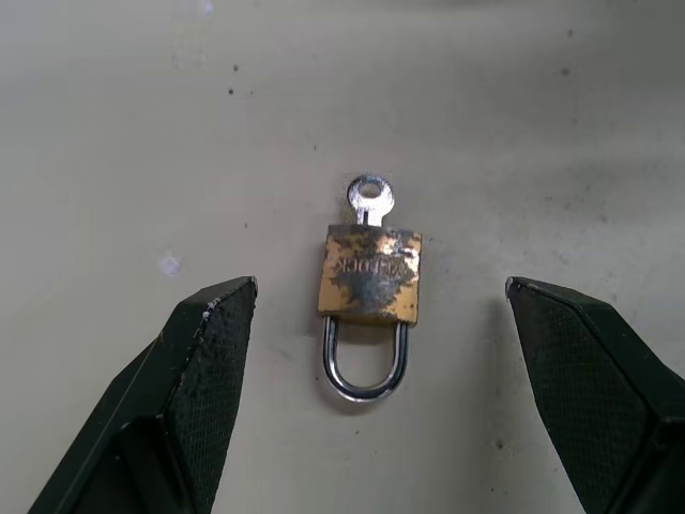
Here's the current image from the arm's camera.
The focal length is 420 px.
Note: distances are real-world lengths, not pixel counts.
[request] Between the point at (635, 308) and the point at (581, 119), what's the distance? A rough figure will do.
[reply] approximately 2 inches
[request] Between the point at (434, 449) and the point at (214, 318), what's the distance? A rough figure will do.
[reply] approximately 2 inches
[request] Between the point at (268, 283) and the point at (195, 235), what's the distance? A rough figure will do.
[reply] approximately 1 inch
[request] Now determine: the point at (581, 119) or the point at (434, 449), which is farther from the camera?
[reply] the point at (581, 119)
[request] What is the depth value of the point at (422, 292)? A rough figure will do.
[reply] approximately 4 inches
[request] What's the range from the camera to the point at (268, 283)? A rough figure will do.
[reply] approximately 4 inches
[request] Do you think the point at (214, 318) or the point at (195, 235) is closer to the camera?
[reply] the point at (214, 318)
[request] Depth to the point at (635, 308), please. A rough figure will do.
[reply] approximately 4 inches
